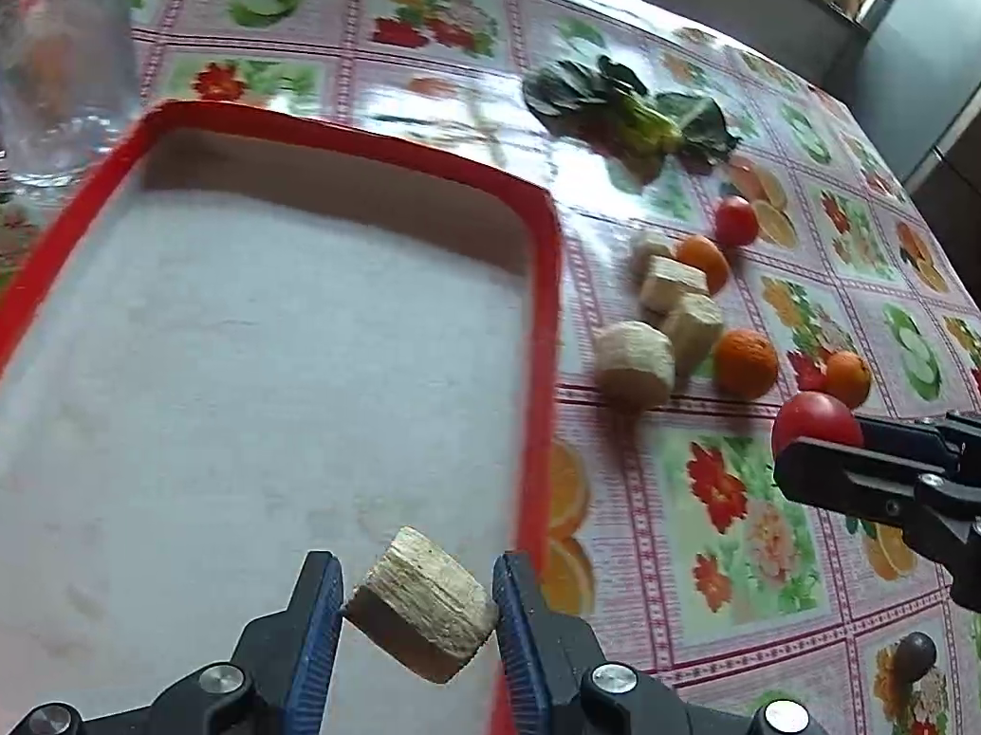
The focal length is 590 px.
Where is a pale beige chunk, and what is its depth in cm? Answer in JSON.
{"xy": [424, 615], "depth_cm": 10.5}
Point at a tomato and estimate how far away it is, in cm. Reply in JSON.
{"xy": [814, 422], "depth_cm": 14.5}
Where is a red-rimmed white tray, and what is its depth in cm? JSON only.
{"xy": [546, 327], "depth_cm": 23.1}
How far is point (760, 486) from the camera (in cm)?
24.8
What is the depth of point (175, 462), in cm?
19.3
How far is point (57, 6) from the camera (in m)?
0.155
